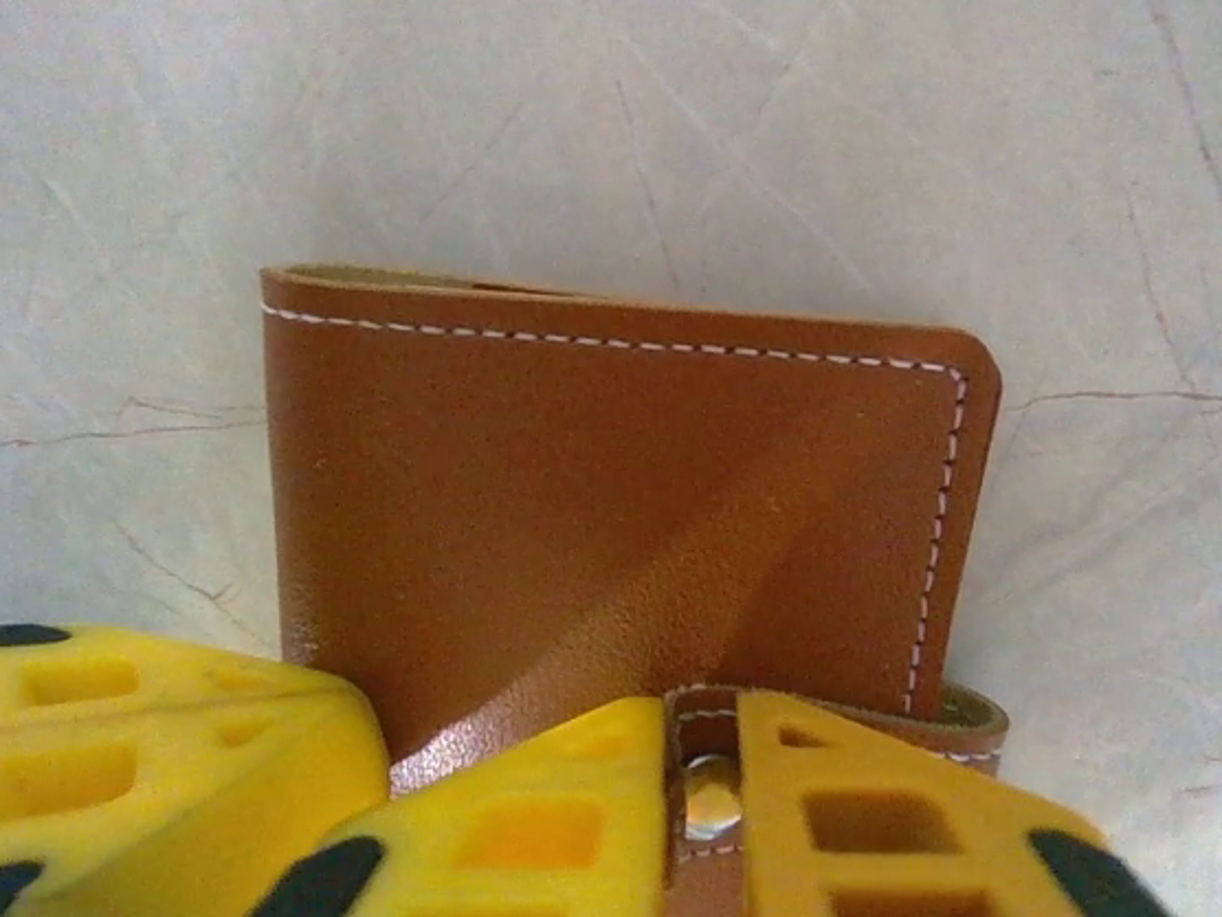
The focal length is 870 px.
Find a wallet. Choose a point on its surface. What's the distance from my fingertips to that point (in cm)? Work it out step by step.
Where the fingertips would meet: pixel (700, 744), depth ≈ 9.3 cm
Wallet: pixel (557, 504), depth ≈ 8.9 cm
Forward = object depth - fingertip depth = 8.9 - 9.3 = -0.4 cm
Right of the fingertips ≈ -1.5 cm
Down from the fingertips ≈ -2.6 cm
Straight-line distance = sqrt(forward^2 + right^2 + down^2) = sqrt((-0.4)^2 + (-1.5)^2 + (-2.6)^2) = 3.0 cm
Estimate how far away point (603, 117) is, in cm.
9.1
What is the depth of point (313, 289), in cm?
8.5
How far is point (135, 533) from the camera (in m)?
0.111
